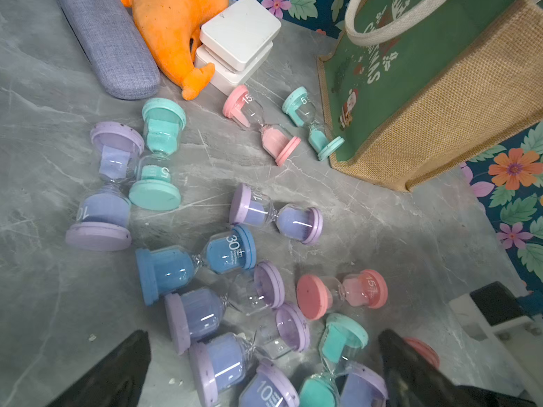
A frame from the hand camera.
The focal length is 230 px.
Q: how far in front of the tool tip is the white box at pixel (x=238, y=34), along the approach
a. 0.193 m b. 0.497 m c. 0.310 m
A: c
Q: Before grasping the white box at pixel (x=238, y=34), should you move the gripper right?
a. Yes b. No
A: b
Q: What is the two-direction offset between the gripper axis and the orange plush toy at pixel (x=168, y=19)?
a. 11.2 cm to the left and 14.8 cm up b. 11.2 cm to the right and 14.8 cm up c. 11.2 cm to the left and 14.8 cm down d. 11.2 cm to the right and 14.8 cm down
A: a
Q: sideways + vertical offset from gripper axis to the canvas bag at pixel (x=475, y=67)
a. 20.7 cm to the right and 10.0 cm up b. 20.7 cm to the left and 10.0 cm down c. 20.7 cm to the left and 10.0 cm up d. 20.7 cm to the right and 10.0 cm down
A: a
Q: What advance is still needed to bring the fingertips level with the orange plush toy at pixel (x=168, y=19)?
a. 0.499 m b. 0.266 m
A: b
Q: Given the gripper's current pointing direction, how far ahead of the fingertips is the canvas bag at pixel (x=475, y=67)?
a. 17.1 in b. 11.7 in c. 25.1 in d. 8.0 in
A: d
